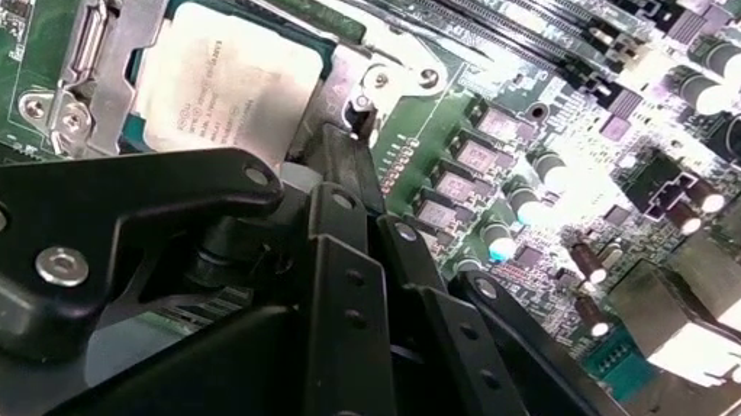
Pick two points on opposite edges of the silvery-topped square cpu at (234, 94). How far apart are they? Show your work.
Real size ≈ 4.4 cm
Endpoints: (139, 65), (301, 115)
Size in the image = √((301 − 139)² + (115 − 65)²) = 170 px
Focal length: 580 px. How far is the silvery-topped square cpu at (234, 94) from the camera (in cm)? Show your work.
Distance = focal length × real size ÷ size in the image = 580 × 4.4 ÷ 170 = 15.0 cm
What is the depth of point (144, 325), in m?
0.211
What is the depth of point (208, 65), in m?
0.147
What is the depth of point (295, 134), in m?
0.157
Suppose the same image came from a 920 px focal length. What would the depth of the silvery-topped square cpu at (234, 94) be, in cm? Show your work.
Distance = focal length × real size ÷ size in the image = 920 × 4.4 ÷ 170 = 23.8 cm
